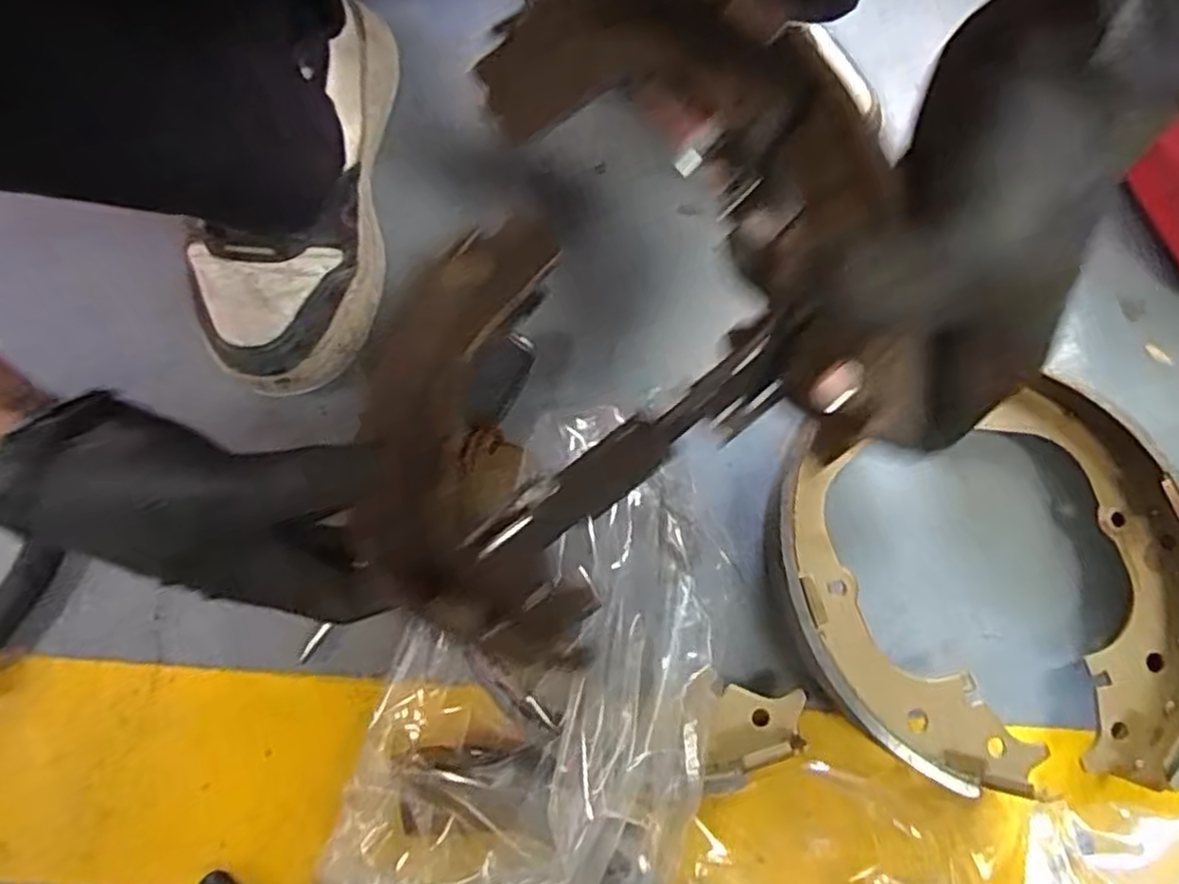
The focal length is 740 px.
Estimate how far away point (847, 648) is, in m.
0.374
